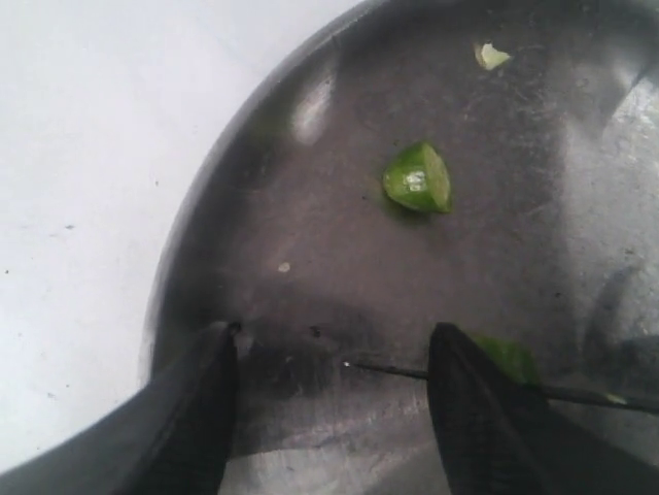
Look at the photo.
**Question:** What forward distance along the gripper's axis separates the fingertips from the vegetable seen at column 415, row 180?
**Answer:** about 4.4 centimetres

**Question:** How much lateral travel brings the tool tip in line with the vegetable seen at column 415, row 180?
**Answer:** right 2.4 centimetres

**Question:** Quick one: in the hand's frame, is the vegetable seen at column 415, row 180 up or down from the tool line, and how far?
**Answer:** up 3.1 centimetres

